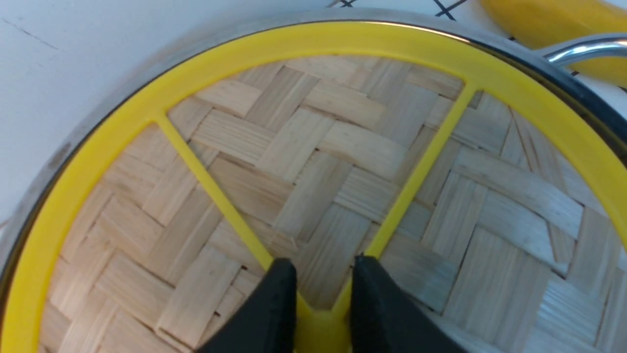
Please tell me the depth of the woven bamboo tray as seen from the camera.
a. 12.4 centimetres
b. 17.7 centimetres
a. 12.4 centimetres
